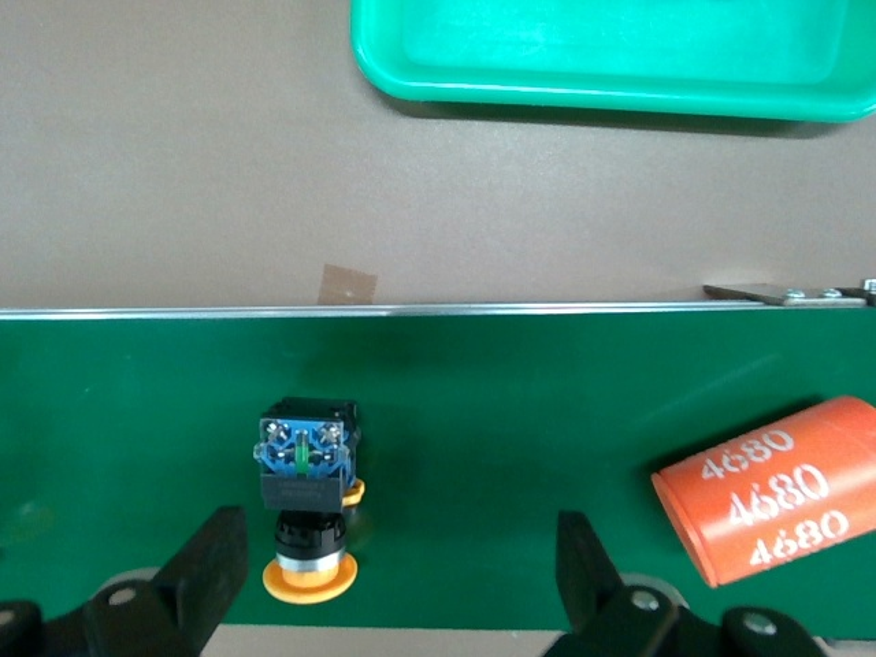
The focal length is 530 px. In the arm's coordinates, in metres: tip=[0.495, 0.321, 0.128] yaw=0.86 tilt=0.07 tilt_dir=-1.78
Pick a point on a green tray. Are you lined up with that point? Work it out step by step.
Green tray: at (503, 420)
Spot straight below the gripper: (424, 448)
Offset right in the image: about 0.033 m
Offset up in the image: about 0.012 m
Image right, in the arm's axes = (cos(yaw), sin(yaw)) = (cos(0.86), sin(0.86)) = (0.652, 0.758)
Image up, in the arm's axes = (-sin(yaw), cos(yaw)) = (-0.758, 0.652)
Move = offset right * image right + offset up * image up = 0.033 * (0.652, 0.758) + 0.012 * (-0.758, 0.652) = (0.012, 0.033) m
Target = tip + move = (0.495, 0.321) + (0.012, 0.033) = (0.507, 0.354) m
Length of the move = sqrt(0.012^2 + 0.033^2) = 0.035 m
Lined up (within 0.02 m)? 0.035 >= 0.02, so no
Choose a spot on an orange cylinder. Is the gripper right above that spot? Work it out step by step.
Orange cylinder: at (780, 493)
Spot straight below the gripper: (424, 448)
Offset right in the image: about 0.132 m
Offset up in the image: about -0.006 m
Image right, in the arm's axes = (cos(yaw), sin(yaw)) = (cos(0.86), sin(0.86)) = (0.652, 0.758)
Image up, in the arm's axes = (-sin(yaw), cos(yaw)) = (-0.758, 0.652)
Move = offset right * image right + offset up * image up = 0.132 * (0.652, 0.758) + (-0.006) * (-0.758, 0.652) = (0.091, 0.096) m
Target = tip + move = (0.495, 0.321) + (0.091, 0.096) = (0.586, 0.417) m
Length of the move = sqrt(0.091^2 + 0.096^2) = 0.132 m
Lined up (within 0.02 m)? 0.132 >= 0.02, so no
